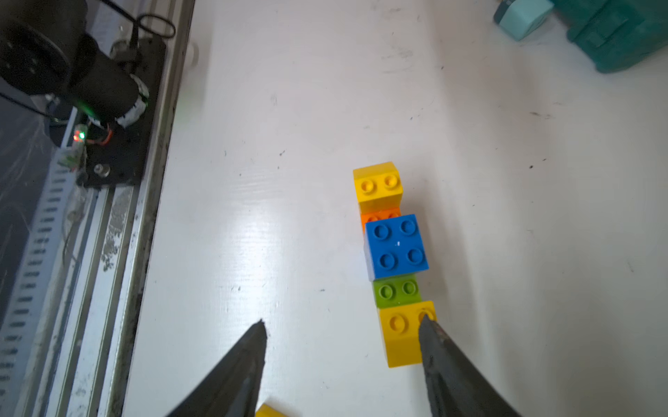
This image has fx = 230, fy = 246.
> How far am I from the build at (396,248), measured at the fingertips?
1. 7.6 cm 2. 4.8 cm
1.
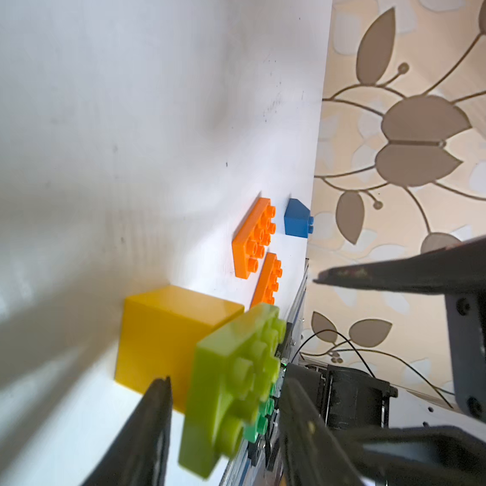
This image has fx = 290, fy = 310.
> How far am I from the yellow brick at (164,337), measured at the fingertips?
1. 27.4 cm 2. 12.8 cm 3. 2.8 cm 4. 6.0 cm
3.
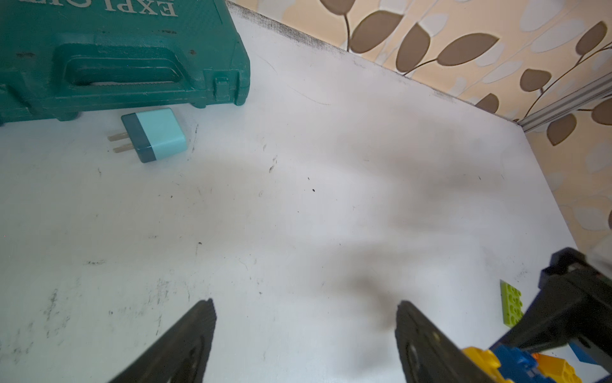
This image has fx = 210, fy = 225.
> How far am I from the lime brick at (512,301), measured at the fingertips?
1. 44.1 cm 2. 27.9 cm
1.
